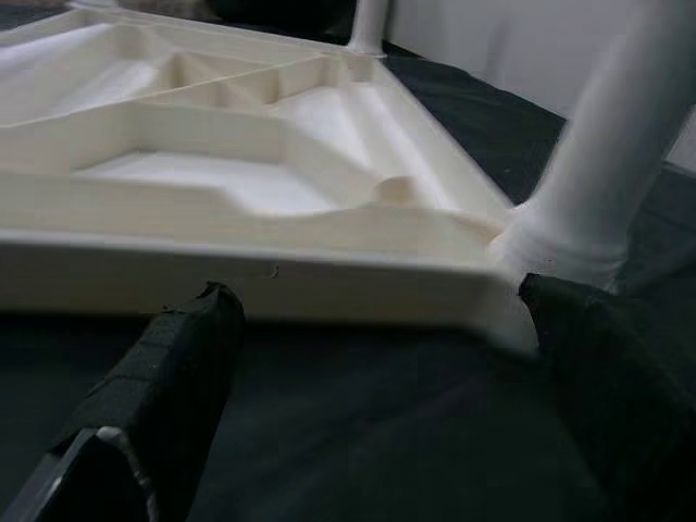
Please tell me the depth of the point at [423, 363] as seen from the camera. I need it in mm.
roughly 176 mm

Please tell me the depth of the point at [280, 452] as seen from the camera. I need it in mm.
roughly 133 mm

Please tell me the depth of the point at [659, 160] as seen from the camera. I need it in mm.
roughly 148 mm

